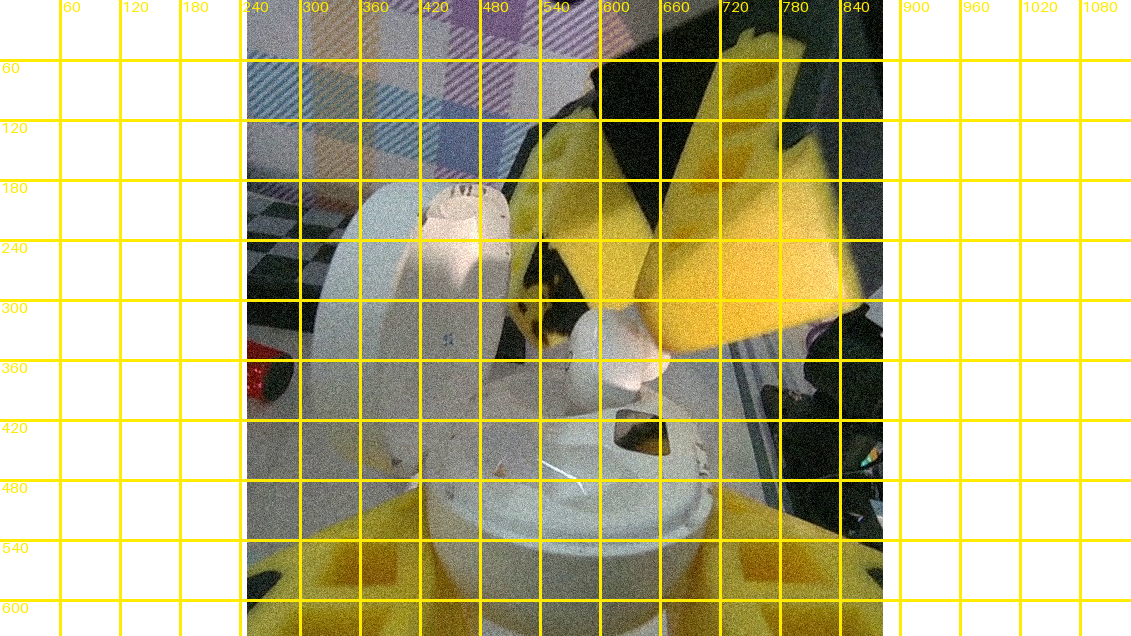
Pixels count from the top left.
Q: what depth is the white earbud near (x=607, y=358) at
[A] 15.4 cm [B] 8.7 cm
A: B
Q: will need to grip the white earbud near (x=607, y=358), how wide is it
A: 1.8 cm
